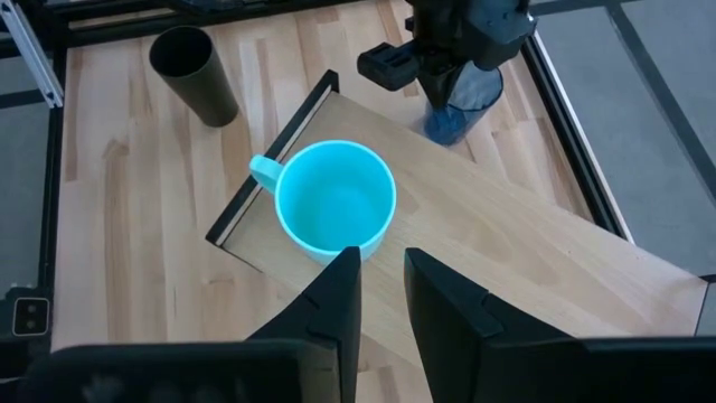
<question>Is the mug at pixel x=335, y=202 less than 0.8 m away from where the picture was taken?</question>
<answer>yes</answer>
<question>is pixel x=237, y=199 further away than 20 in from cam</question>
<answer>no</answer>
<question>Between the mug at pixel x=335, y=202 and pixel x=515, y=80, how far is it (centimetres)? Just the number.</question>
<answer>41.2</answer>
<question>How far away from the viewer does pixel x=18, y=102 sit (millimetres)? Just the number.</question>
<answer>557</answer>
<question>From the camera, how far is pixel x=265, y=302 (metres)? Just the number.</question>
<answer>0.466</answer>
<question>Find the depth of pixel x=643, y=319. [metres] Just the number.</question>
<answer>0.319</answer>
